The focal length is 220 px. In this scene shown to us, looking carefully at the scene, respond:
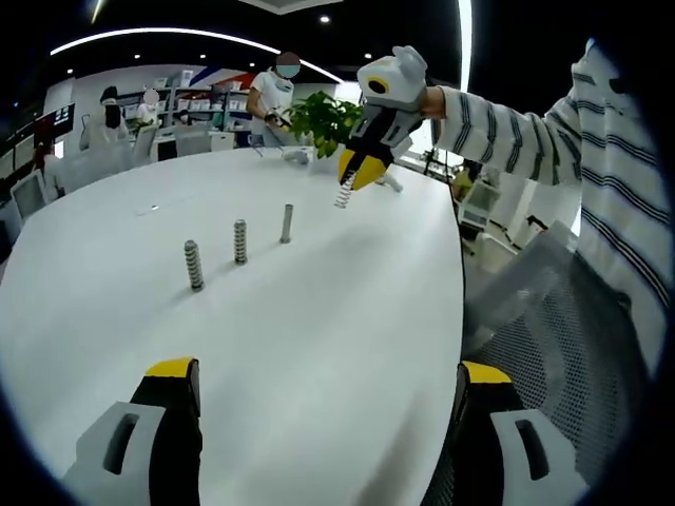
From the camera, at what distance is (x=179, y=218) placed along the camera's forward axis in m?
0.331

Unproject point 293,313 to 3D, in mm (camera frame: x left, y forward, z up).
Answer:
(39, 220, -53)

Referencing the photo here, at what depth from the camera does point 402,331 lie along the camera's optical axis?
22.7cm

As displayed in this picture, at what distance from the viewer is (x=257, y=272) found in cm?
26.2

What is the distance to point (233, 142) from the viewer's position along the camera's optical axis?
2805mm

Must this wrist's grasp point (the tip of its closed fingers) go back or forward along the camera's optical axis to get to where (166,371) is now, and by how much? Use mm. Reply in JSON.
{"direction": "back", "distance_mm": 45}

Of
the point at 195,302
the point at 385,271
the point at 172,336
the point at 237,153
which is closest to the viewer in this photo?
the point at 172,336

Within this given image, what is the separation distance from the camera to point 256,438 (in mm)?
112

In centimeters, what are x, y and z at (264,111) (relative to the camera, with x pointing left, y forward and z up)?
(46.2, 120.7, 102.3)

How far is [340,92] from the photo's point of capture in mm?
4811

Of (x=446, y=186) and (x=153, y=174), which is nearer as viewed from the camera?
(x=153, y=174)

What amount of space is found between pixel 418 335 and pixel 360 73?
1.026 feet

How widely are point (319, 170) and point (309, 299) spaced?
0.716m

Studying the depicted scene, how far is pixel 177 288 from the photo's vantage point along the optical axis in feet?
0.679

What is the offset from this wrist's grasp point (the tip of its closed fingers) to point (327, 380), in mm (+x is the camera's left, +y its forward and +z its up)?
(8, 50, -39)

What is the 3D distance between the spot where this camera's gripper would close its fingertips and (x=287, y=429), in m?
0.071

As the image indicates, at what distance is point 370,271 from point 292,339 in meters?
0.160

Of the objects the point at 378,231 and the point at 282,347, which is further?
the point at 378,231

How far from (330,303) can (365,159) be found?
174 mm

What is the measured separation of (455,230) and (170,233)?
68.9cm

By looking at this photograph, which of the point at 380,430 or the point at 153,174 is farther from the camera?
the point at 153,174

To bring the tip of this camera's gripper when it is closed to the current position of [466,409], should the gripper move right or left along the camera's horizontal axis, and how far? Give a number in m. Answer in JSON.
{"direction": "right", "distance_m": 0.048}

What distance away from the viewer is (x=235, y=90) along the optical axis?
13.558ft

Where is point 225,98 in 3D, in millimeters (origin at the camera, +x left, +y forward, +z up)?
(2074, 3072, 3164)

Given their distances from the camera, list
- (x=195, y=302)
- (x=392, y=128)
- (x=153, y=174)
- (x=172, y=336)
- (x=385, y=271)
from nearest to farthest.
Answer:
(x=172, y=336), (x=195, y=302), (x=392, y=128), (x=385, y=271), (x=153, y=174)

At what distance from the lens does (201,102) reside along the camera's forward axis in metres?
3.908

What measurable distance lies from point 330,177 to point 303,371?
721mm
